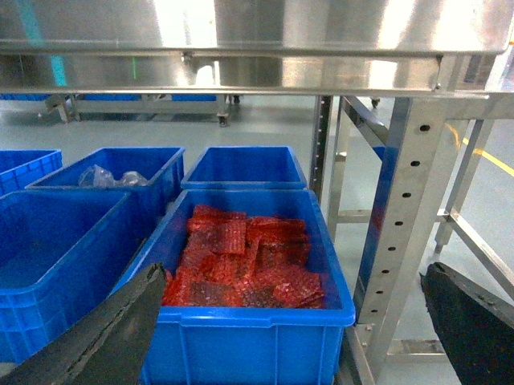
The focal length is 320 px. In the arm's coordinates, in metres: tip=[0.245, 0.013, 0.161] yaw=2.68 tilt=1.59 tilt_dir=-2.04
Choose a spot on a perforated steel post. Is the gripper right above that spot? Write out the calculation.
Perforated steel post: at (393, 225)
Going straight down, the gripper lands: below the image
Gap right in the image ~ 0.184 m
Gap up in the image ~ 0.327 m
Image right, in the arm's axes = (cos(yaw), sin(yaw)) = (cos(2.68), sin(2.68)) = (-0.895, 0.445)
Image up, in the arm's axes = (-sin(yaw), cos(yaw)) = (-0.445, -0.895)
Move = gap right * image right + gap up * image up = 0.184 * (-0.895, 0.445) + 0.327 * (-0.445, -0.895) = (-0.310, -0.211) m
Goal = tip + move = (0.245, 0.013) + (-0.310, -0.211) = (-0.065, -0.198) m
Length of the move = sqrt((-0.310)**2 + (-0.211)**2) = 0.375 m
Lined up (within 0.02 m)? 0.375 >= 0.02, so no
